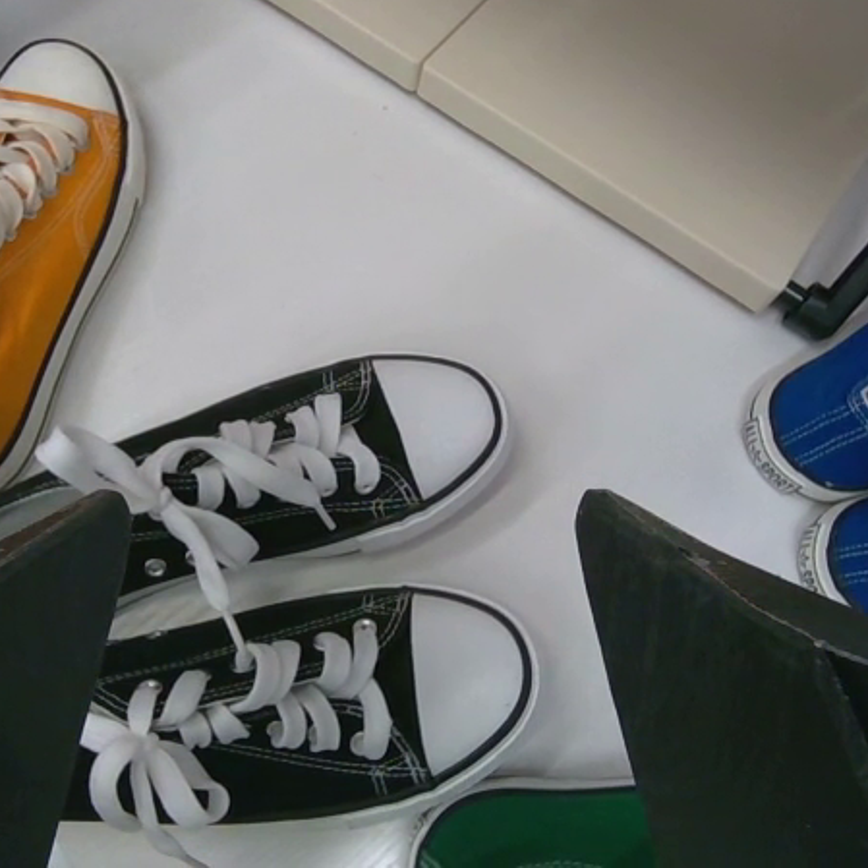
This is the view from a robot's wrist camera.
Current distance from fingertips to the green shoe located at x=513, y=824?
19.7 cm

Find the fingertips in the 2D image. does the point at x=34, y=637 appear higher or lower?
lower

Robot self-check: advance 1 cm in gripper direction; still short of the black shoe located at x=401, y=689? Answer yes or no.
yes

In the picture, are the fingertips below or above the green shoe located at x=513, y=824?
above

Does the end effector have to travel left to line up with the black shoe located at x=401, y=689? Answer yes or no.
no

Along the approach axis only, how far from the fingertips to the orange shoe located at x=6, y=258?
18.2 cm

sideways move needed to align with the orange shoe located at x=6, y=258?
left: 15.3 cm

